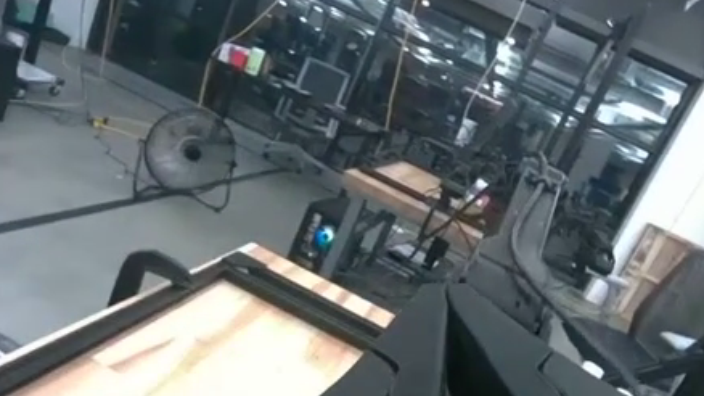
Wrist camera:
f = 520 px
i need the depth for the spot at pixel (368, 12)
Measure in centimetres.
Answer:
457.4 centimetres
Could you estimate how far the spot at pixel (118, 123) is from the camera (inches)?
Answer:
162.1 inches
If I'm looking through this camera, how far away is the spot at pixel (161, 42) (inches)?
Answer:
192.7 inches
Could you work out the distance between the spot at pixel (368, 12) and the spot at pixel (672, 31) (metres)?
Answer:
2.557 metres
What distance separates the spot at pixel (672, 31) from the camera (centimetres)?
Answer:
409.6 centimetres
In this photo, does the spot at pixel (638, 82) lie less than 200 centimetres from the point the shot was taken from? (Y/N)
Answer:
N
